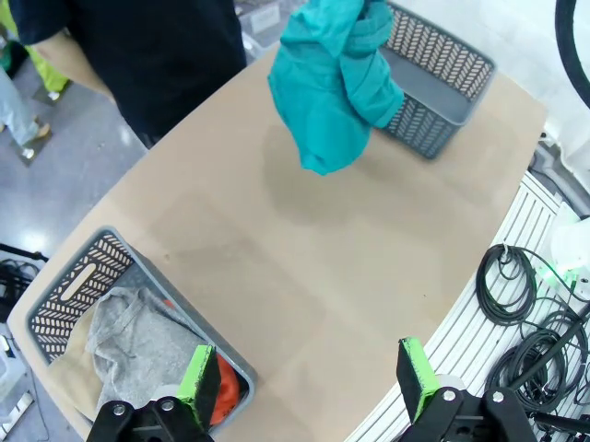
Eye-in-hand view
Q: Would you say pixel x=516, y=413 or pixel x=444, y=335 is farther from the camera?
A: pixel x=444, y=335
Q: distance camera pixel x=177, y=293
Answer in cm. Round it. Number only.
A: 46
Q: Answer this for the image: pixel x=96, y=398 closer to the camera than pixel x=297, y=379?
A: yes
Q: Depth of pixel x=64, y=125 from the viewer? Answer in cm. Round it. Number only.
A: 167
Q: what is distance of pixel x=541, y=177 to the camera
Answer in cm. Round it. Number only.
A: 153
